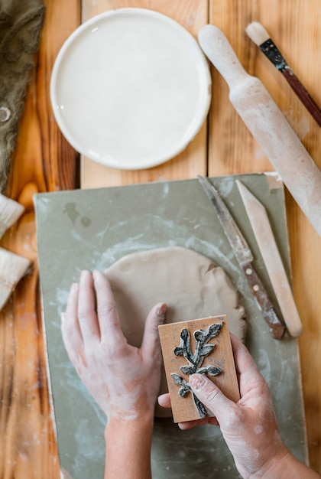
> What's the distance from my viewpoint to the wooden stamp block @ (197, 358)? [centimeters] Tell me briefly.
Roughly 76.5 cm from the viewpoint.
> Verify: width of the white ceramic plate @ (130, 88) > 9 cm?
Yes.
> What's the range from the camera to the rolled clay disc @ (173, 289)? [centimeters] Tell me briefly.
I'd estimate 89.7 cm.
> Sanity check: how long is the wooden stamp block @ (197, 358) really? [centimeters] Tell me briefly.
About 10.5 cm.
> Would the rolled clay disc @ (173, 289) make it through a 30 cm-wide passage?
Yes.
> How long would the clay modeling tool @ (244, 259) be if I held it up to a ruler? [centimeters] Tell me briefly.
That's around 21.9 cm.
